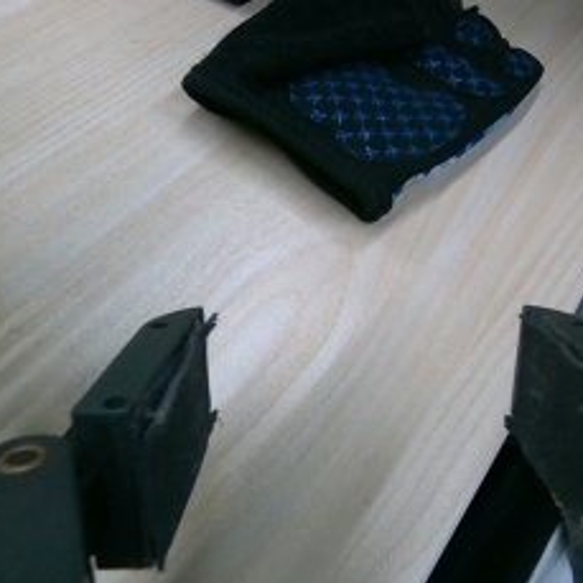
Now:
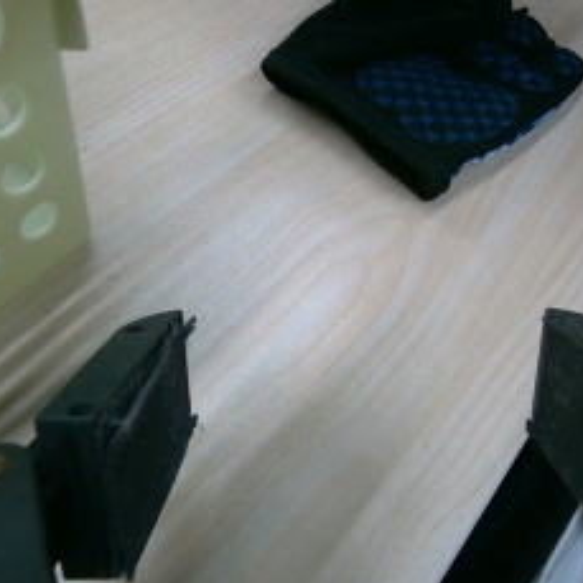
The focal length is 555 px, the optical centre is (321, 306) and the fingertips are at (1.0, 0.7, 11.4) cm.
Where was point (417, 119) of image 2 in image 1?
[355, 135]
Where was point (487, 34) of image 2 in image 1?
[434, 36]
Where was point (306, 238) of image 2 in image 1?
[234, 272]
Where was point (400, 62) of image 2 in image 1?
[337, 72]
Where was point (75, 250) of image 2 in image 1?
out of view
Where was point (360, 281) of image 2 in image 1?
[294, 317]
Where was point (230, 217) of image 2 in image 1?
[149, 254]
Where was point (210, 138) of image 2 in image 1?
[128, 166]
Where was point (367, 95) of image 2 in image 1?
[300, 111]
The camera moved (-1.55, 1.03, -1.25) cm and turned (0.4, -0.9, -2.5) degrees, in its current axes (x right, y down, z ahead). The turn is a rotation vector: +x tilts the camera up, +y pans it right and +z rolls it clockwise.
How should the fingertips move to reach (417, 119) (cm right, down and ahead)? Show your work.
Match in image 1: (355, 135)
Lens distortion: small
Corrected for the turn = (355, 135) rotated by (-0.4, 0.9, 2.5) degrees = (371, 141)
Disparity in x = 371 - 417 = -46 px
Pixels from centre = 371 - 321 = 50 px
Depth = (focal length * move right - pixels from centre * move ahead) / disparity = (555 * (-1.55) - 50 * (-1.25)) / (-46) = (-860.25 - (-62.5)) / (-46) = -797.75 / (-46) = 17.3 cm
Right of the camera = (x - centre x) * depth / focal length = (417 - 321) * 17.3 / 555 = 3.0 cm
Down from the camera = (y - centre y) * depth / focal length = (119 - 306) * 17.3 / 555 = -5.8 cm
From the fingertips = (right, down, depth) - fingertips = (3.0, -5.8, 17.3) - (1.0, 0.7, 11.4) = (2.0, -6.5, 5.9) cm
Between the fingers? no
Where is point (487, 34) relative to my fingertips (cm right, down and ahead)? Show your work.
Match in image 1: (434, 36)
Lens distortion: small
Corrected for the turn = (434, 36) rotated by (-0.4, 0.9, 2.5) degrees = (454, 45)
Disparity in x = 454 - 487 = -33 px
Pixels from centre = 454 - 321 = 133 px
Depth = (focal length * move right - pixels from centre * move ahead) / disparity = (555 * (-1.55) - 133 * (-1.25)) / (-33) = (-860.25 - (-166.25)) / (-33) = -694 / (-33) = 21.0 cm
Right of the camera ~ 6.4 cm
Down from the camera ~ -10.4 cm
From the fingertips = (right, down, depth) - fingertips = (6.4, -10.4, 21.0) - (1.0, 0.7, 11.4) = (5.4, -11.1, 9.6) cm
Between the fingers? no
